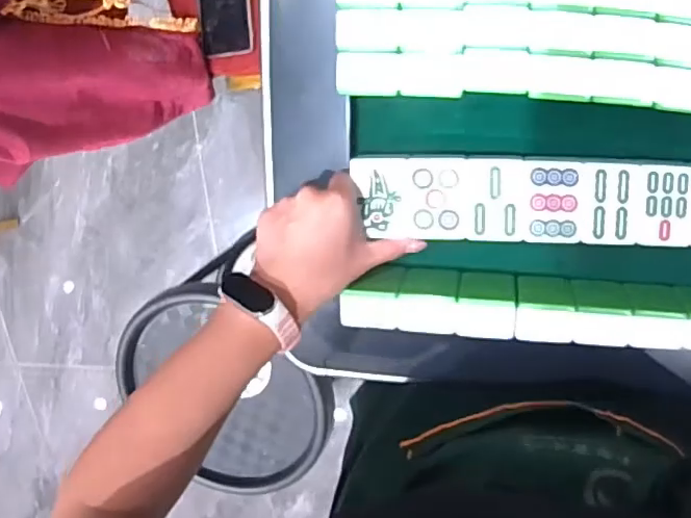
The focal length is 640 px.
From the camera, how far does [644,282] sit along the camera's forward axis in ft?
1.544

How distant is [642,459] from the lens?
0.367 metres

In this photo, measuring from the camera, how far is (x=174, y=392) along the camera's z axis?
1.265 ft

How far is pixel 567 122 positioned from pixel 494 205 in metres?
0.082

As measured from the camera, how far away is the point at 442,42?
15.70 inches

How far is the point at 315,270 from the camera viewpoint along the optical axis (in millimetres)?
440

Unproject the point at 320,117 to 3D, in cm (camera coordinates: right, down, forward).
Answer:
(-2.0, -10.8, 48.1)

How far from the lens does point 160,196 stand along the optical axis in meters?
1.415

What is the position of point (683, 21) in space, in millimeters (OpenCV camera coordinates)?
(215, -158, 354)

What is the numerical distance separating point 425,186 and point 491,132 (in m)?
0.065

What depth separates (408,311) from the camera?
0.459 metres

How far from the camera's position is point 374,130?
488mm

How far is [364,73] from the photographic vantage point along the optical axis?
0.416 metres

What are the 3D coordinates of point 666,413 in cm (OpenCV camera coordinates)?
(26.8, 12.8, 47.9)
